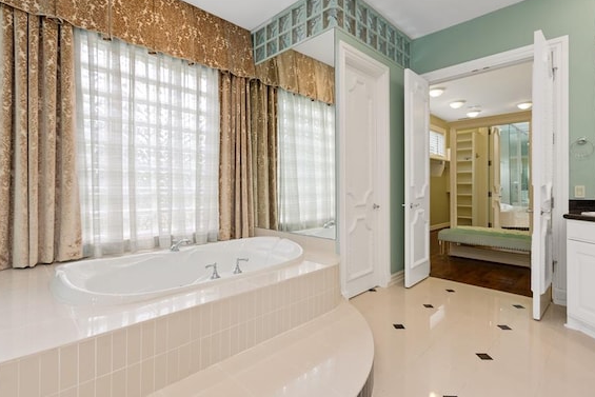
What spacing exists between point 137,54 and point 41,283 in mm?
1829

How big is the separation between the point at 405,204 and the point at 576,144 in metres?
1.41

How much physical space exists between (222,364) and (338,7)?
2.68 m

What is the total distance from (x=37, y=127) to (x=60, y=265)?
0.93 m

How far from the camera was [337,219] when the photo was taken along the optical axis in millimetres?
2601

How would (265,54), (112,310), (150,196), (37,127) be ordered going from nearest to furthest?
(112,310) < (37,127) < (150,196) < (265,54)

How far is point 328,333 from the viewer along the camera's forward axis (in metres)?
1.85

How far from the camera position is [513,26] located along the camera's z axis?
2771mm

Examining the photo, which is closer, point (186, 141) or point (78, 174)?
point (78, 174)

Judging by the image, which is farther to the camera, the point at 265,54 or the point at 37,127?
the point at 265,54

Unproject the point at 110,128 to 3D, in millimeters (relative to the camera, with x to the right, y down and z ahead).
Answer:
(-1455, -540, 2304)

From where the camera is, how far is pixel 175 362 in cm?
136

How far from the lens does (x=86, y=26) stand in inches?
83.3

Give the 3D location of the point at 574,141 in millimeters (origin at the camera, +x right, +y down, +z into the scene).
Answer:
(2288, -473, 2567)

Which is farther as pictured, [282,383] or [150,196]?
[150,196]

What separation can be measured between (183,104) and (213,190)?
822 mm

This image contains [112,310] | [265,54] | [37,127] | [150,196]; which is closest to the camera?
[112,310]

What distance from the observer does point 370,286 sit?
3054mm

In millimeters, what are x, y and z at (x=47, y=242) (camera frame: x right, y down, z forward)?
(-1732, 305, 2066)

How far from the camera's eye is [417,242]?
321 cm

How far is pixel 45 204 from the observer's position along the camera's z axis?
80.3 inches

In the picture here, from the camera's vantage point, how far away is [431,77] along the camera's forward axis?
10.8ft

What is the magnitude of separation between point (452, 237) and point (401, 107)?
2.15 meters
